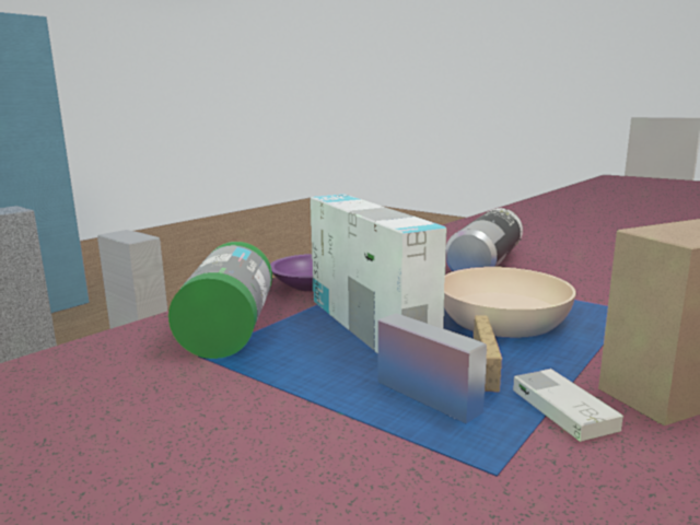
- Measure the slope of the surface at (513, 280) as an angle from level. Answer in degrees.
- 74 degrees
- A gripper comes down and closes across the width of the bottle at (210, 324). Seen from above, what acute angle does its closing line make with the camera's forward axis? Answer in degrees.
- 89 degrees
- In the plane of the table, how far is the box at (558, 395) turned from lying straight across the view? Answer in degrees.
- 70 degrees
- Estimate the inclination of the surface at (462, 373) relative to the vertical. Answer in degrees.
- 0 degrees
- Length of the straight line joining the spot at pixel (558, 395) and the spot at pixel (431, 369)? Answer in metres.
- 0.075 m
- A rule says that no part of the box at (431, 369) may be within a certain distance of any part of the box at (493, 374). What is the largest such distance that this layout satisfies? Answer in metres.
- 0.023 m
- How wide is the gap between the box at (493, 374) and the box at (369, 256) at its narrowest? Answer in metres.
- 0.025 m
